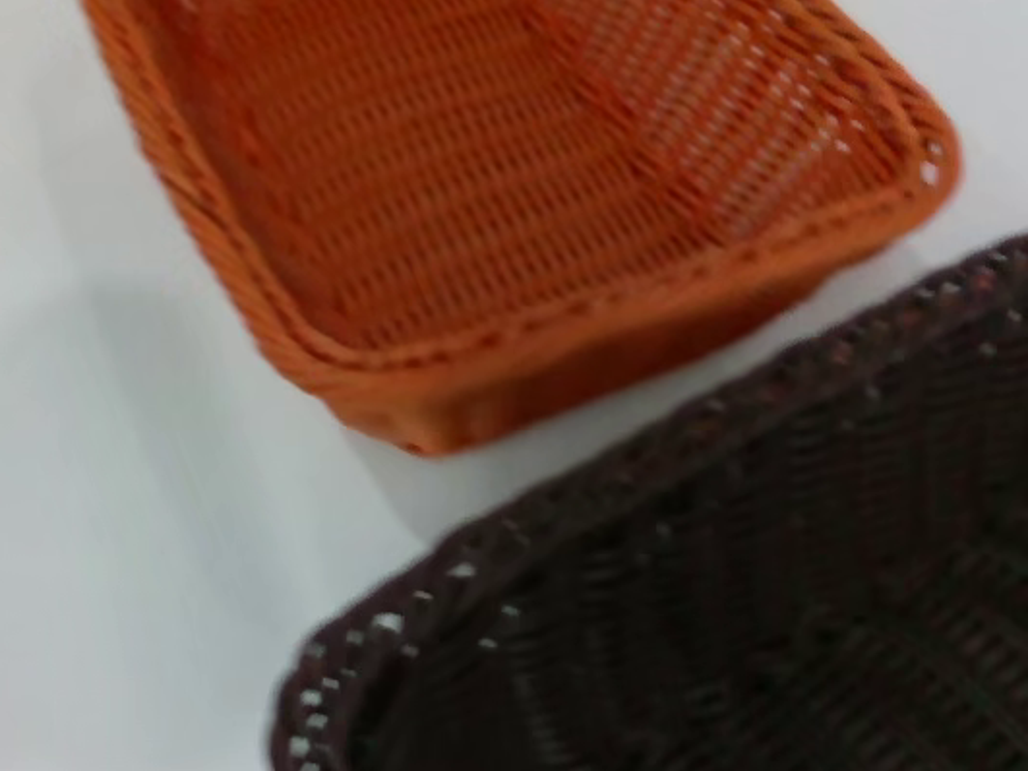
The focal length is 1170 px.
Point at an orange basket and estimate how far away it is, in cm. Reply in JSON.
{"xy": [506, 148], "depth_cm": 42.6}
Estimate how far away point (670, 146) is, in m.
0.409
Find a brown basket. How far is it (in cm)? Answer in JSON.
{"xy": [719, 651], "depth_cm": 30.7}
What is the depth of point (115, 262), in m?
0.422
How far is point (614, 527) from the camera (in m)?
0.261
